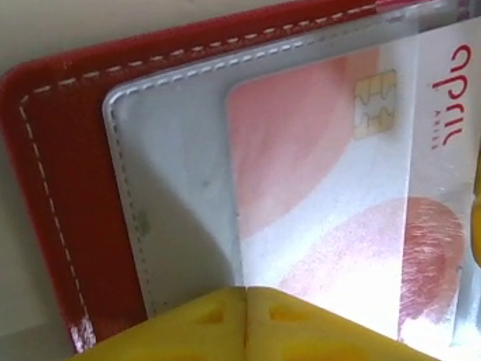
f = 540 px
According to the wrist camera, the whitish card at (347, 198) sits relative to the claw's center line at 14 mm up.
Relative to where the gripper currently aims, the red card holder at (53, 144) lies 26 mm left and 37 mm up.
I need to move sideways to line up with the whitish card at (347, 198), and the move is 19 mm right.
